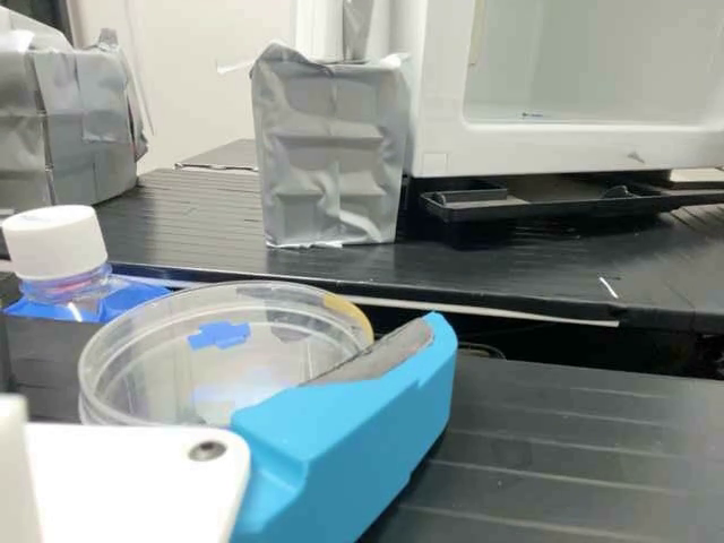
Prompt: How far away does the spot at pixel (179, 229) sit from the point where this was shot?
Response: That's 0.354 m.

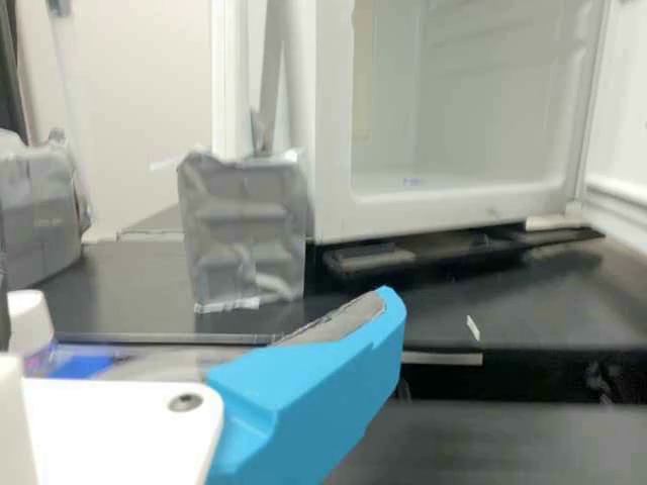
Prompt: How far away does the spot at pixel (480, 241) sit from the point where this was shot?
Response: That's 0.423 m.

